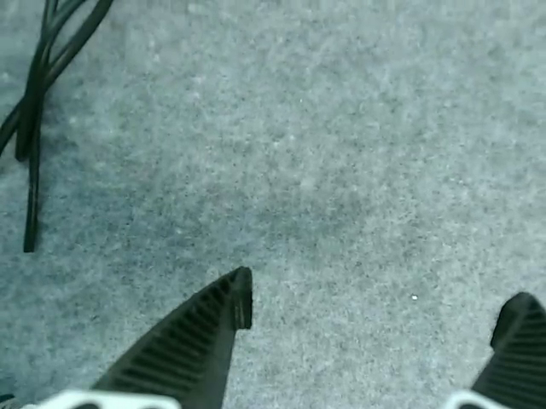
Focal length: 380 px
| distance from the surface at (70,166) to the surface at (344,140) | 123 millimetres |
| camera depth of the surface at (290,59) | 177 millimetres |
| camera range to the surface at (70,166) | 172 millimetres |
